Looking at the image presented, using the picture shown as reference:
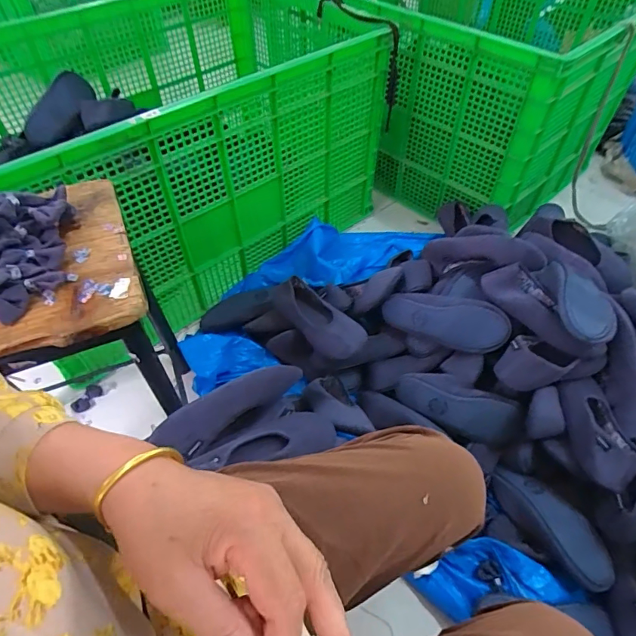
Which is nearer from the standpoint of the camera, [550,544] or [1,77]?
[550,544]

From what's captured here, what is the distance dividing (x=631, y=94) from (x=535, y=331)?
4.920 ft

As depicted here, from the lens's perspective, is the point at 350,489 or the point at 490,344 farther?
the point at 490,344

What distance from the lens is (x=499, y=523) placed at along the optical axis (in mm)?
809

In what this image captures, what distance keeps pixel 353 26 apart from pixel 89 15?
72.6 centimetres

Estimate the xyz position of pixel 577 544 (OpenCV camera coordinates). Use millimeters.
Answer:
(447, 390, 754)

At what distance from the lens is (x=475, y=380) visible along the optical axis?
899 mm

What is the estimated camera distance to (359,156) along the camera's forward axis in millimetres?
1253

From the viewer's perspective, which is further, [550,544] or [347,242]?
[347,242]

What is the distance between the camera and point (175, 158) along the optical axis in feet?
2.826

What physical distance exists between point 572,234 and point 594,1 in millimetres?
910

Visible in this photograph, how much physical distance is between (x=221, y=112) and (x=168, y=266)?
35.9 centimetres

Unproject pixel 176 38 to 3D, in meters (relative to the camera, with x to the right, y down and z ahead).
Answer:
(-0.432, -0.854, 1.335)

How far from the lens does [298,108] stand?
100.3cm

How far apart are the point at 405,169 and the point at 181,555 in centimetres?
136.8

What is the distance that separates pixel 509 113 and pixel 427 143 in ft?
0.885

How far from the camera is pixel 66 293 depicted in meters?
0.520

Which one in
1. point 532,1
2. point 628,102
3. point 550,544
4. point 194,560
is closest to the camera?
point 194,560

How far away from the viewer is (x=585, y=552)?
29.32 inches

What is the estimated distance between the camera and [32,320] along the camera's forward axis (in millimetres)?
501

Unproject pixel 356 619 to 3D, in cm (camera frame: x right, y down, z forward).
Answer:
(6.8, 52.3, 76.1)

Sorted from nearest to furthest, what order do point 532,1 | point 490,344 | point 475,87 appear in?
1. point 490,344
2. point 475,87
3. point 532,1

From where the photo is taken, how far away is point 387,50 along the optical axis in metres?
1.087
